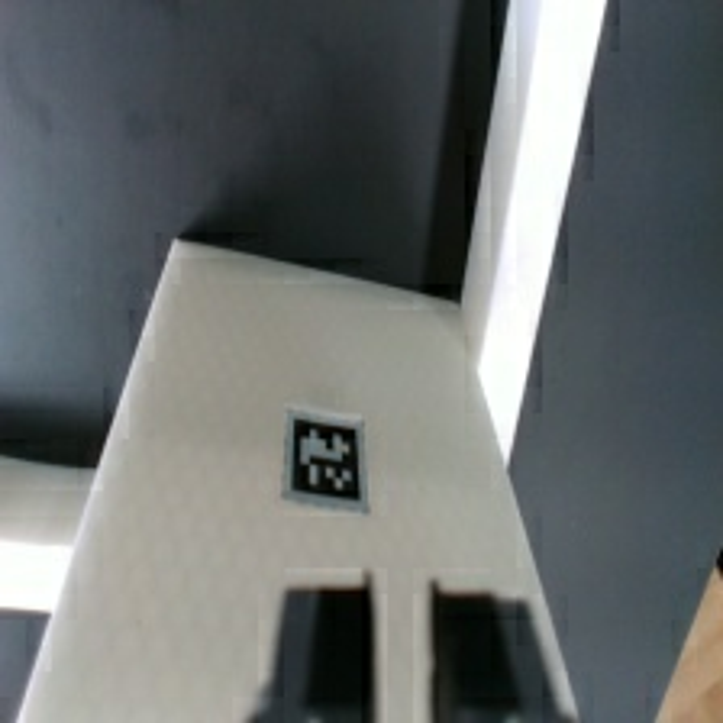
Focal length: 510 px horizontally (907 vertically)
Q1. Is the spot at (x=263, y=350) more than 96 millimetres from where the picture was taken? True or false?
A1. true

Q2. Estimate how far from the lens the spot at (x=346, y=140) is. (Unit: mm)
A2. 199 millimetres

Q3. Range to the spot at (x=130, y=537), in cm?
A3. 12.4 centimetres

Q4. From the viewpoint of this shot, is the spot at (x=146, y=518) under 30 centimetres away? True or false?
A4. true

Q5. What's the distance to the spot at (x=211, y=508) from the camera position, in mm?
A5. 133 millimetres

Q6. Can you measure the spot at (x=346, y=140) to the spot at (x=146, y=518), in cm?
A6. 11.1 centimetres

